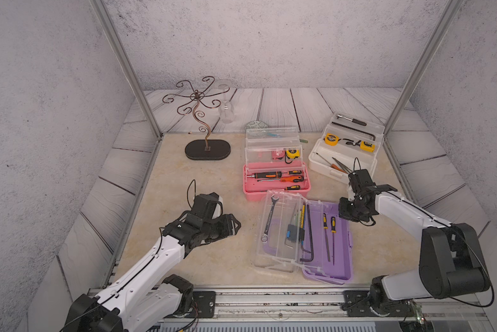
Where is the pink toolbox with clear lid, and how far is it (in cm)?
(273, 161), 102.9 cm
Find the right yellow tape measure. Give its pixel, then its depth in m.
(368, 146), 1.051 m
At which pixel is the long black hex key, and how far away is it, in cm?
(373, 136), 106.2 cm
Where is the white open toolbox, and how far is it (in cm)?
(349, 144), 109.2 cm
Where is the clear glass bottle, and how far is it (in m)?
(226, 110), 1.060 m
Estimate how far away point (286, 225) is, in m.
0.820
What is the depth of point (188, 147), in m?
1.158
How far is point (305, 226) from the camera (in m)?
0.833
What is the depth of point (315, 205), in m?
0.907
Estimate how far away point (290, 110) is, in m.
1.180
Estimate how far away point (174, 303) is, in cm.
61.2
